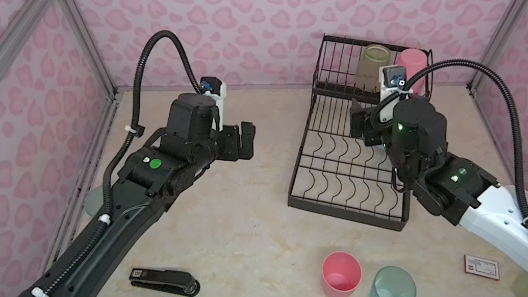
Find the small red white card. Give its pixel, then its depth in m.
(471, 264), 0.859 m
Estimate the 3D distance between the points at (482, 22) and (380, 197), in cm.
58.5
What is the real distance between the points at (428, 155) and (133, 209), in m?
0.40
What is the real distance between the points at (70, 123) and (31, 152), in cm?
17.5
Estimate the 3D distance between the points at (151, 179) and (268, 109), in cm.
70.1
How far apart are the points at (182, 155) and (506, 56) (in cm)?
102.0
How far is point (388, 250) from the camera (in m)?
0.90
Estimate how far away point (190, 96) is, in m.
0.62
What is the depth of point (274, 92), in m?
1.22
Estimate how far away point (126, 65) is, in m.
1.19
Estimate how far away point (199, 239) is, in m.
0.92
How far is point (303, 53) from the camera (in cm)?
116.5
